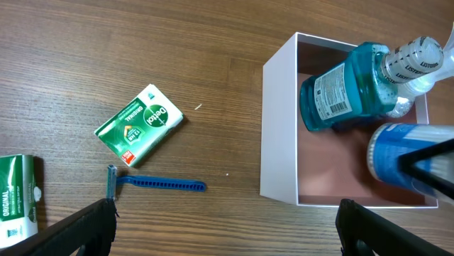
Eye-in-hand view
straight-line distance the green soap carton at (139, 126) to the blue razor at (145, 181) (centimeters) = 6.7
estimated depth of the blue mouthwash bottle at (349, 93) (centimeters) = 25.2
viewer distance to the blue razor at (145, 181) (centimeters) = 27.6
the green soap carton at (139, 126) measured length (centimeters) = 8.4
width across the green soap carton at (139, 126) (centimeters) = 5.5
